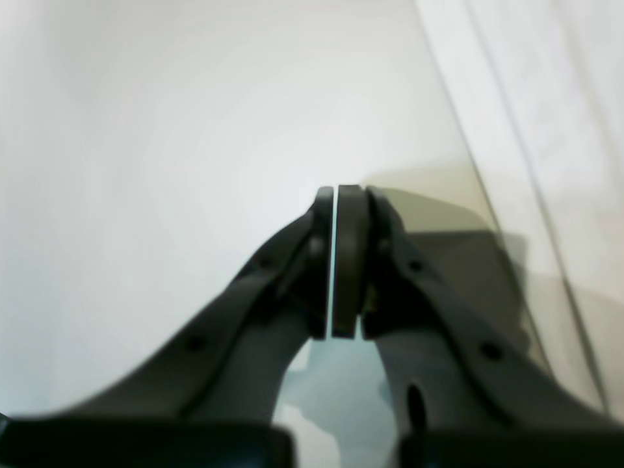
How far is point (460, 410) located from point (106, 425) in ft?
0.17

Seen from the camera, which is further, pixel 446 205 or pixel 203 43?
pixel 203 43

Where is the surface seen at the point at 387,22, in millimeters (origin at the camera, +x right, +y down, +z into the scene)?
(25, -69, 114)

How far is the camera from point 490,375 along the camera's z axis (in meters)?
0.06

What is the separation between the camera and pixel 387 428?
0.14 metres

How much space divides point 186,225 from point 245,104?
75 mm

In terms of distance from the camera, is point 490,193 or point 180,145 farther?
point 180,145

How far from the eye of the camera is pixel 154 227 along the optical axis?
0.21 metres

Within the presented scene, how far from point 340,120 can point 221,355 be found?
9.7 cm

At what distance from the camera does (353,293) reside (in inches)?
3.68

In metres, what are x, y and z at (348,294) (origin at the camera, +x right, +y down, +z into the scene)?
(0.010, 0.016, 0.094)

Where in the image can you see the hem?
(606,130)

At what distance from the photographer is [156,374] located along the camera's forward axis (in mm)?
59

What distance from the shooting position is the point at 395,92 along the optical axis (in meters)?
0.12

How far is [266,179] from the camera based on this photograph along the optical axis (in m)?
0.16

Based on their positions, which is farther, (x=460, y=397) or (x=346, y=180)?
(x=346, y=180)

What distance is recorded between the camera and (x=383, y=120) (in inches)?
4.76

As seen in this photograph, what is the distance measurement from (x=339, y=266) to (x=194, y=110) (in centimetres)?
12.7
